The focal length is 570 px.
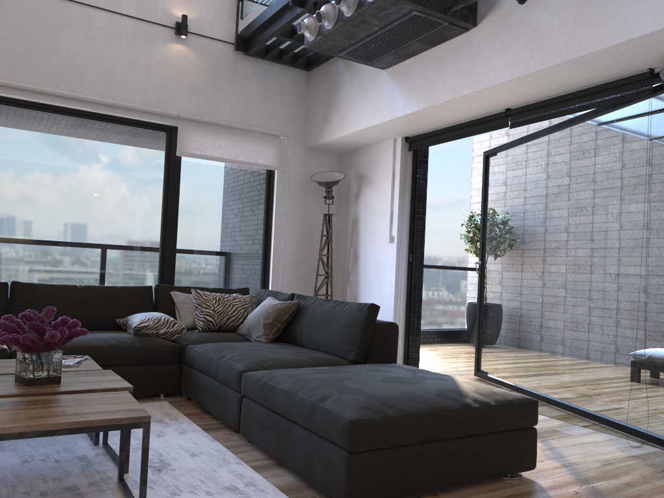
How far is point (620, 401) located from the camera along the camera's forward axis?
138 inches

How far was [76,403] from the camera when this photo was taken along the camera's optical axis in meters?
2.00

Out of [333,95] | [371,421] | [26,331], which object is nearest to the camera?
[371,421]

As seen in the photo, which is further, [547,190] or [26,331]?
[547,190]

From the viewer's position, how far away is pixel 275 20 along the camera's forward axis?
4.68 meters

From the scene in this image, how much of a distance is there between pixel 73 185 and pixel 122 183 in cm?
37

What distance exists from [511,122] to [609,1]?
1.16 metres

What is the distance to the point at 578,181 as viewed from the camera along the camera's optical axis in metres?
4.00

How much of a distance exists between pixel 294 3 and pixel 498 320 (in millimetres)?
3020

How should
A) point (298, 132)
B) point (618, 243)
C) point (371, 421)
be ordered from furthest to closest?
point (298, 132) → point (618, 243) → point (371, 421)

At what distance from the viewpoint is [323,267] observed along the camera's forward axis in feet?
17.9

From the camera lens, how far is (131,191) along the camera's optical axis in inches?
189

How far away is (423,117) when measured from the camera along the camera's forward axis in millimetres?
4313

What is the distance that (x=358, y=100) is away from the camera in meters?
4.81

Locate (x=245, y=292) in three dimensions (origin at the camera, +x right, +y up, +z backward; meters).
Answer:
(-0.71, -0.28, -4.75)

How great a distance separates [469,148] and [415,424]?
42804 millimetres

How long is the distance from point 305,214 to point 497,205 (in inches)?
70.4

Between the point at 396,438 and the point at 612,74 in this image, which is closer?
the point at 396,438

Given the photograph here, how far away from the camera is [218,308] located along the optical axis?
4212 millimetres

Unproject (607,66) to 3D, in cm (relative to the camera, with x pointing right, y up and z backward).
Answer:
(150, 104, -313)

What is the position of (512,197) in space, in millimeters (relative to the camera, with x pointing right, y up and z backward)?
(1506, 504, -4795)

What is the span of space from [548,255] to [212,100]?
3108 millimetres

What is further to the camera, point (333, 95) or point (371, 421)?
point (333, 95)
